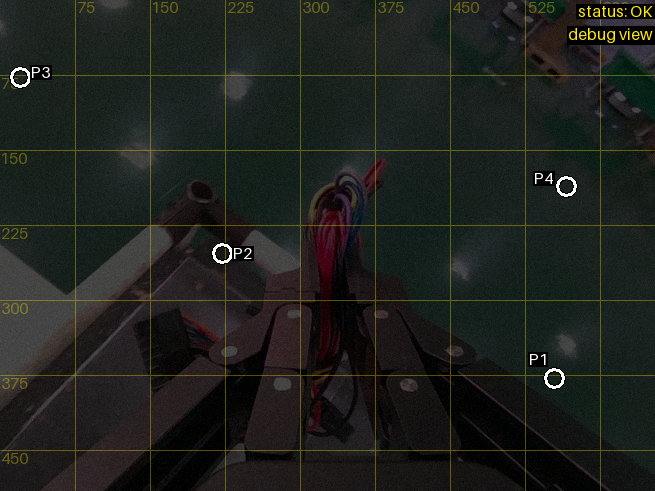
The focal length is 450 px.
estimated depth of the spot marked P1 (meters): 2.12
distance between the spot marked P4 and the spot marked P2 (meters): 3.54
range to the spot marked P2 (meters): 0.49
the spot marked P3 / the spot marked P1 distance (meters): 2.53
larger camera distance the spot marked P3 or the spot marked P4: spot marked P4
